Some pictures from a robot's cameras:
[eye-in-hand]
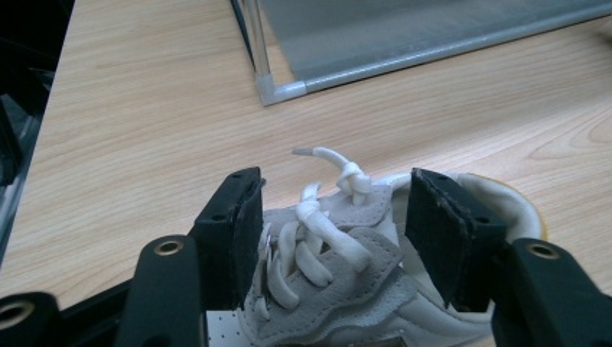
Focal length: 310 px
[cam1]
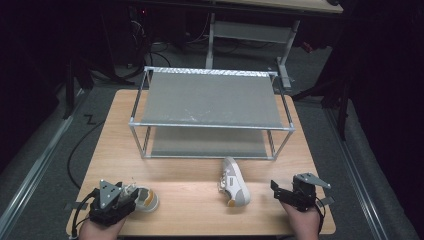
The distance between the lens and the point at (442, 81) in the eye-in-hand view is 25 cm.
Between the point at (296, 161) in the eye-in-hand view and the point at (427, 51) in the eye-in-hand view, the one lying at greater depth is the point at (427, 51) in the eye-in-hand view.
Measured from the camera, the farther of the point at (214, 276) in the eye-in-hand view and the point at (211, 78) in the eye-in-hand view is the point at (211, 78) in the eye-in-hand view.
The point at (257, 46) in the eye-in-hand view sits 21 cm from the camera.
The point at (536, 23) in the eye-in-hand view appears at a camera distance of 28 cm.
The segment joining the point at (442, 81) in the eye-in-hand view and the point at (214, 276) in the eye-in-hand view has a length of 24 cm.
